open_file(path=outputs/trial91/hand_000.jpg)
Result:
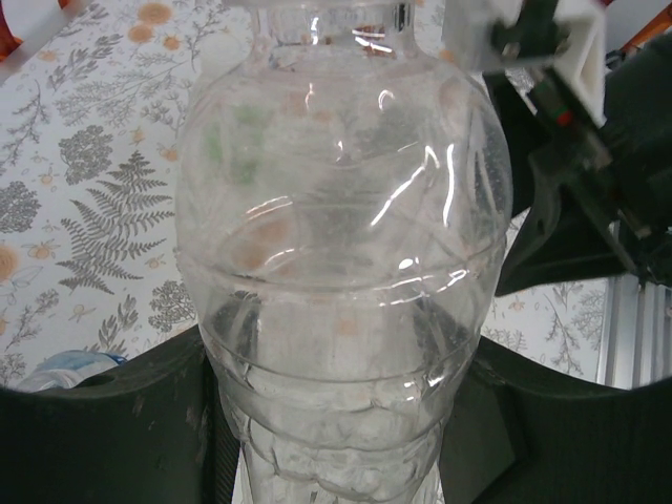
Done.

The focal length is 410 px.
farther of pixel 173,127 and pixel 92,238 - pixel 173,127
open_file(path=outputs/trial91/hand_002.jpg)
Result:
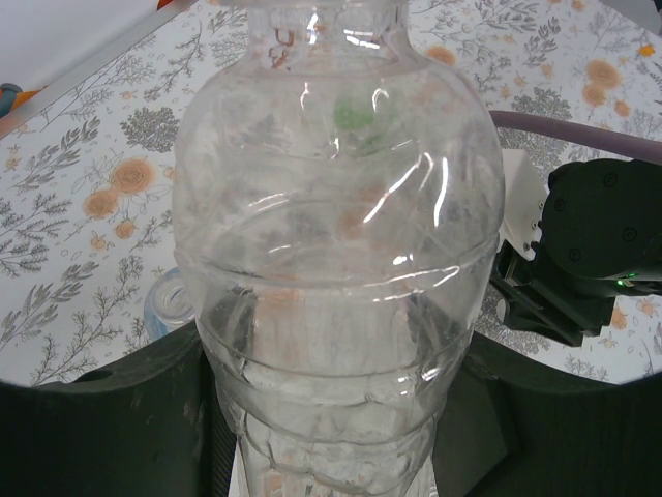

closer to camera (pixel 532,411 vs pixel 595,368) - pixel 532,411
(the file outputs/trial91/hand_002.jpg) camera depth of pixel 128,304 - 37cm
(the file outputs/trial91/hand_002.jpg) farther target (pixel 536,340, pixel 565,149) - pixel 565,149
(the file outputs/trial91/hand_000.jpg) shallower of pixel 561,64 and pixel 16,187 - pixel 561,64
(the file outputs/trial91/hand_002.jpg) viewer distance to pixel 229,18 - 49cm
